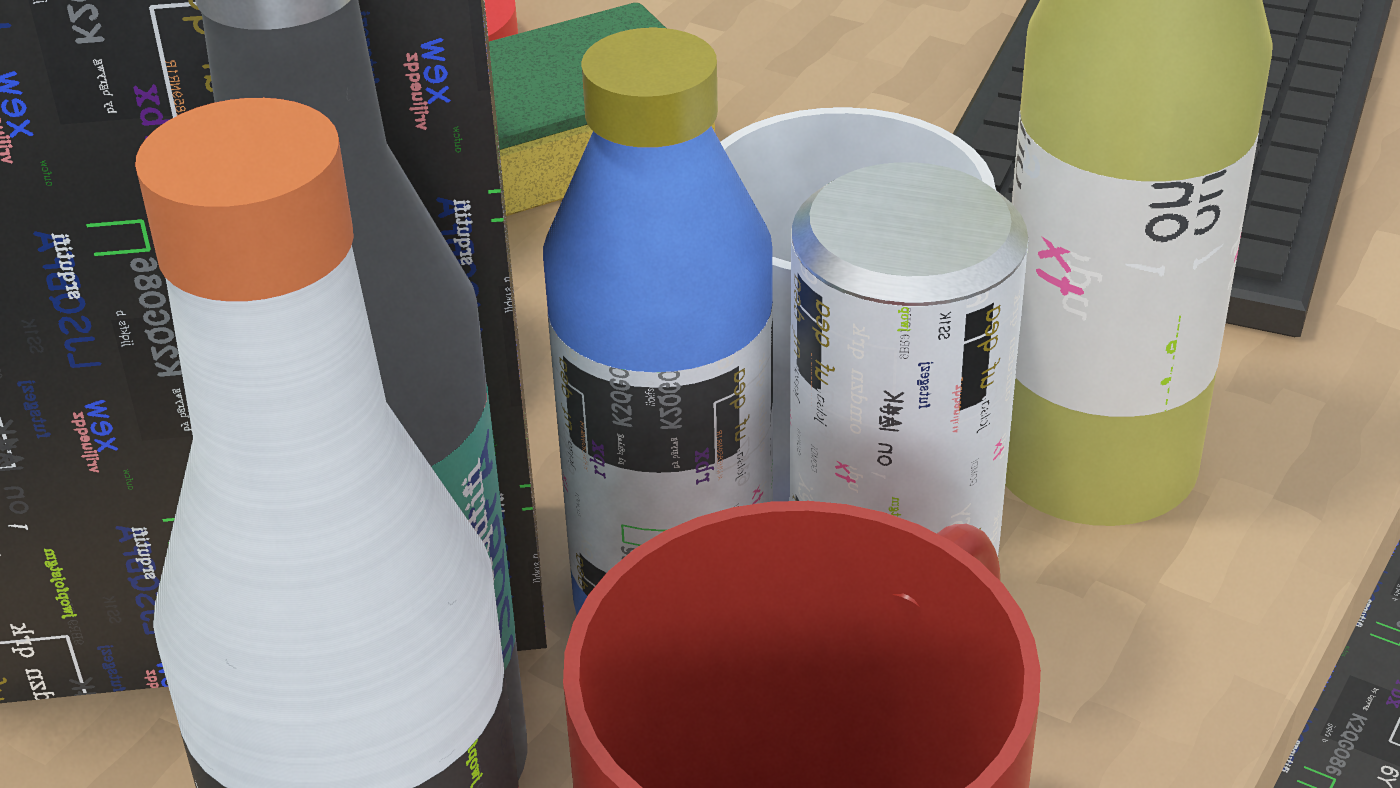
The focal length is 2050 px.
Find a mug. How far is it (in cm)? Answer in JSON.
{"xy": [803, 657], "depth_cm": 44.4}
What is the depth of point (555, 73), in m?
0.708
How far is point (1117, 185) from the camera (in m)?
0.504
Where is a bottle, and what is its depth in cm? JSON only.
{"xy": [305, 491], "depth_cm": 32.8}
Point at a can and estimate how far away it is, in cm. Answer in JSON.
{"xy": [906, 344], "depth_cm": 44.8}
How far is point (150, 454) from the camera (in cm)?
48.5
